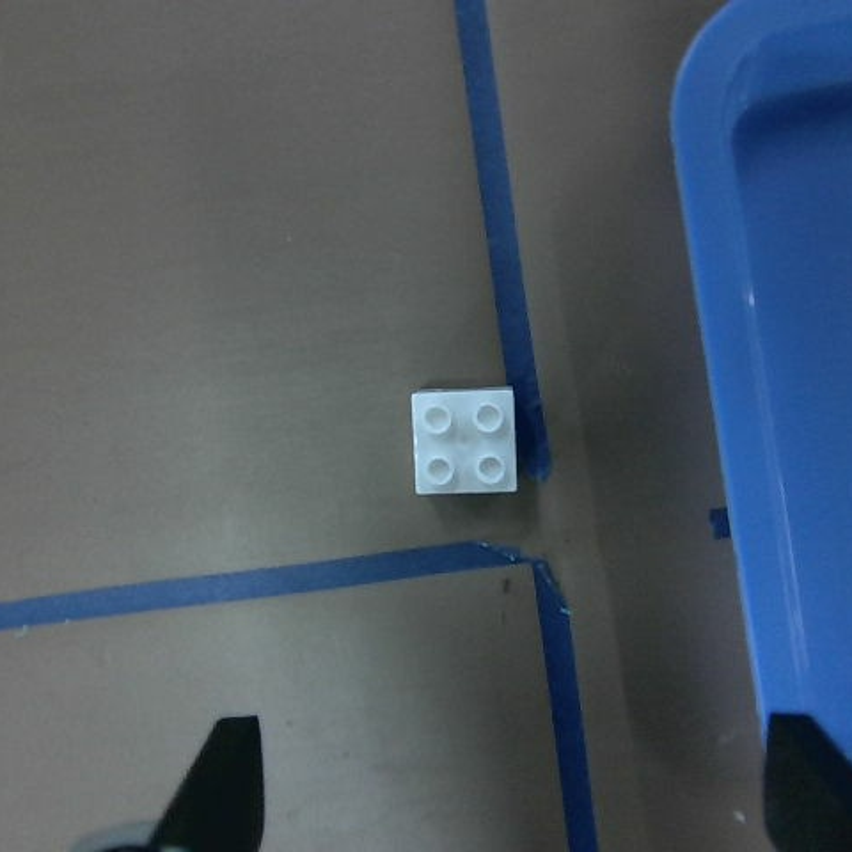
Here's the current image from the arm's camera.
1. Compute the up-down displacement of the blue tray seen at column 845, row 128 from the gripper's pointing axis in the gripper's own frame. Answer in cm.
Up 13.7 centimetres
2. would 15 centimetres of forward travel leave the gripper short of the blue tray
Nope
3. Q: lateral offset of the blue tray from the end effector's fingertips. Answer in cm.
Right 10.5 centimetres
